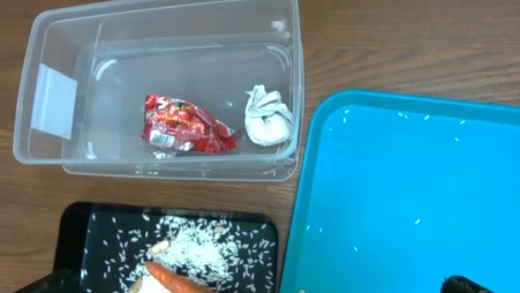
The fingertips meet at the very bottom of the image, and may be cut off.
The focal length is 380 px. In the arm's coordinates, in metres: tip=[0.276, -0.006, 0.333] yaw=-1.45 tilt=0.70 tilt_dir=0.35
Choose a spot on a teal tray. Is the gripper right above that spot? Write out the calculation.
Teal tray: at (474, 190)
Going straight down, the gripper lands at: (316, 252)
Offset right in the picture ≈ 0.169 m
Offset up in the picture ≈ 0.065 m
Picture right, in the arm's axes = (cos(yaw), sin(yaw)) = (cos(-1.45), sin(-1.45)) = (0.121, -0.993)
Picture up, in the arm's axes = (-sin(yaw), cos(yaw)) = (0.993, 0.121)
Move = offset right * picture right + offset up * picture up = 0.169 * (0.121, -0.993) + 0.065 * (0.993, 0.121) = (0.085, -0.160) m
Target = tip + move = (0.276, -0.006) + (0.085, -0.160) = (0.361, -0.166) m
Length of the move = sqrt(0.085^2 + (-0.160)^2) = 0.181 m
Lined up (within 0.02 m)? 0.181 >= 0.02, so no
